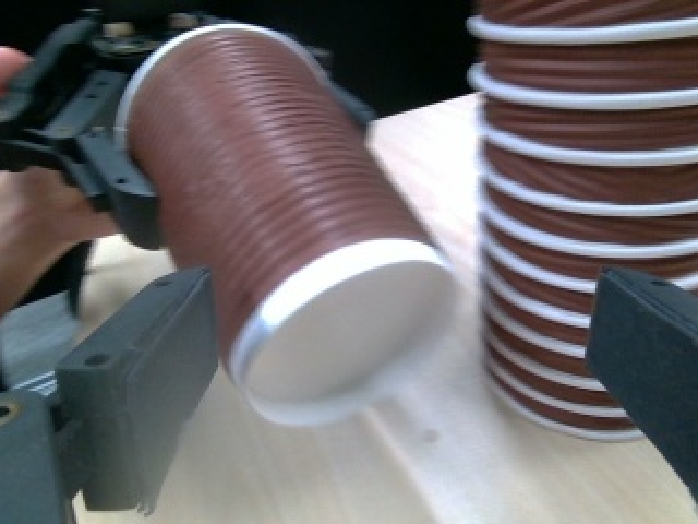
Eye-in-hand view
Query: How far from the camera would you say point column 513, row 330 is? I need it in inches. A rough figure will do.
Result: Looks like 7 in.
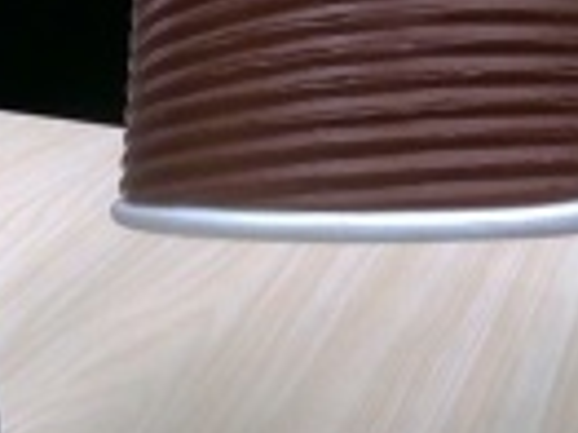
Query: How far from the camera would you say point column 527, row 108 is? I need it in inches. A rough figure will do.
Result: Looks like 5 in.
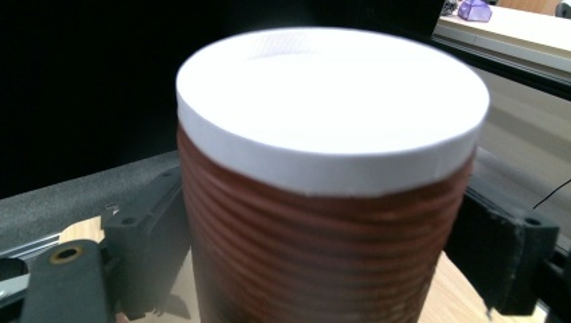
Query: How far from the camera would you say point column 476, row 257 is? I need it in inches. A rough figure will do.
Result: Looks like 3 in.
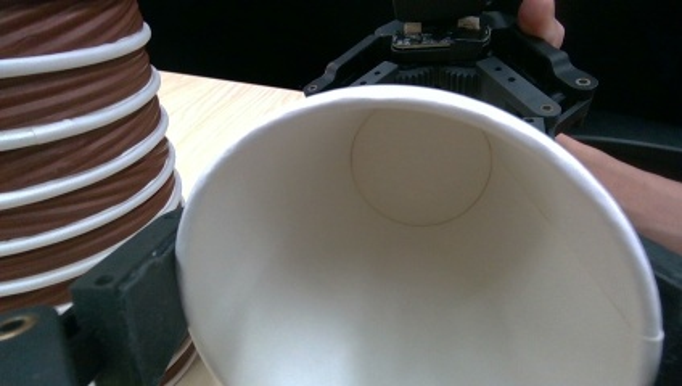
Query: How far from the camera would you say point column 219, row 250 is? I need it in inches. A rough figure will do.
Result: Looks like 3 in.
